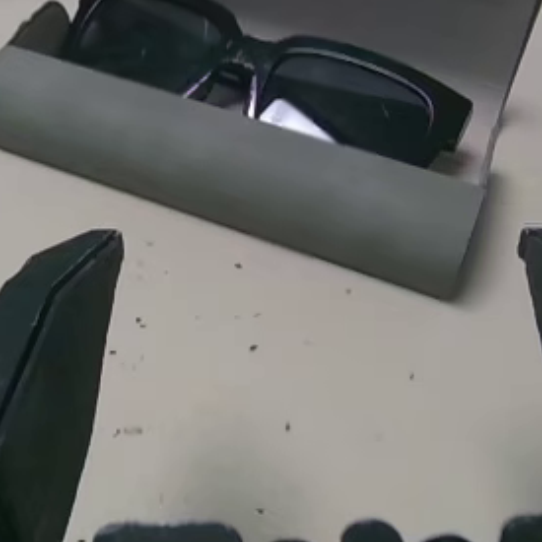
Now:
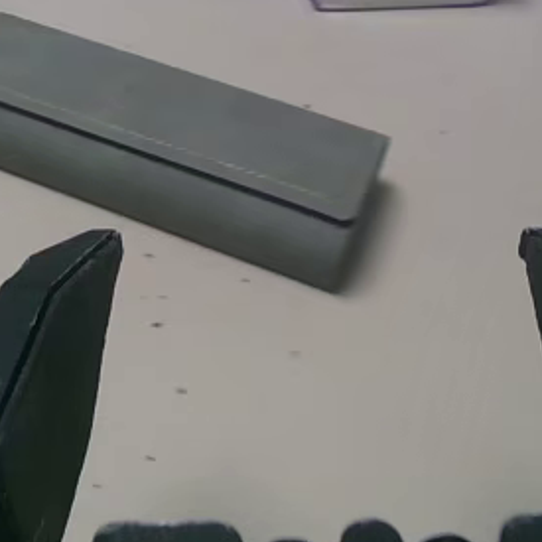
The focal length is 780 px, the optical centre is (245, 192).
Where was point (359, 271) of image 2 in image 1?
[477, 276]
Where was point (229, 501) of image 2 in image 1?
out of view
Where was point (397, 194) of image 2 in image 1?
[509, 185]
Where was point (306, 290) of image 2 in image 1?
[418, 301]
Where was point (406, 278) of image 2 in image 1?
hidden
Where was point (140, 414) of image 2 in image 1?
[245, 458]
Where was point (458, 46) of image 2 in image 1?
out of view
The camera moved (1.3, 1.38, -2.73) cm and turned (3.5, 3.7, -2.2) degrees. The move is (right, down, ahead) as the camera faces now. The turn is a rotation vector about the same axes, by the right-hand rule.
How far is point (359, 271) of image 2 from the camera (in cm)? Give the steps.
Match in image 1: (477, 276)
Lens distortion: small
Corrected for the turn = (477, 276) rotated by (-3.5, -3.7, 2.2) degrees = (421, 331)
Disparity in x = 421 − 359 = 62 px
Pixels from centre = 421 − 245 = 176 px
Depth = (focal length × move right − pixels from centre × move ahead) / disparity = (780 × 1.3 − 176 × (-2.73)) / 62 = (1014 − (-480.48)) / 62 = 1494.48 / 62 = 24.1 cm
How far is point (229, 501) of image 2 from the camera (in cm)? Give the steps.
Match in image 1: out of view, so can't triangulate
Depth by eye ≈ 18.7 cm
